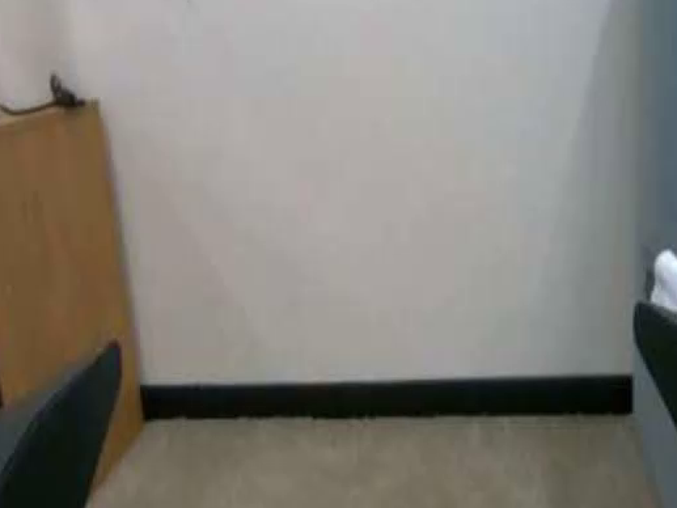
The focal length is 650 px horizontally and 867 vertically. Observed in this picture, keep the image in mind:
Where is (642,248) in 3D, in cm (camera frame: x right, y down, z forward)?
(40.8, -0.5, 86.9)

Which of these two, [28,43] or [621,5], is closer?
[621,5]

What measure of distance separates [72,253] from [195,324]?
234 mm

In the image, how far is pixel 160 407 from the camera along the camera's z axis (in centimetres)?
114.8

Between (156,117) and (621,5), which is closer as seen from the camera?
(621,5)

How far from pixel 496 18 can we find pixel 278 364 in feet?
1.779

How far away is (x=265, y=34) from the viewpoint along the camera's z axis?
0.993 metres

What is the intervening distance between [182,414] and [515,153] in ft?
2.155

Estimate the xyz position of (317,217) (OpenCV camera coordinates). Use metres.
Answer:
(-0.034, -0.043, 1.037)

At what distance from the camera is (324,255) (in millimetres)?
1047

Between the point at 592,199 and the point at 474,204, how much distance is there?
17.0cm

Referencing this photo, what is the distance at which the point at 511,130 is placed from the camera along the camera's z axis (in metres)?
0.955

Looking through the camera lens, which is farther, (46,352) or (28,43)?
(28,43)

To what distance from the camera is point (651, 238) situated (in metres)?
0.794

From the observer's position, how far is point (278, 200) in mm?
1043

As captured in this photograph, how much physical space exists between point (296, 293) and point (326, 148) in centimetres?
19.0

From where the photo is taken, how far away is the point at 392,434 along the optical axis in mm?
1034

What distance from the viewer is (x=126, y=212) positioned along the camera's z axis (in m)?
1.094

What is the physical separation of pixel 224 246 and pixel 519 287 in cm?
47.8

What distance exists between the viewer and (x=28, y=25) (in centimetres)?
106.1

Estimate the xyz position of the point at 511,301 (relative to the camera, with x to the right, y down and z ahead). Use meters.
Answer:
(0.269, 0.057, 1.009)
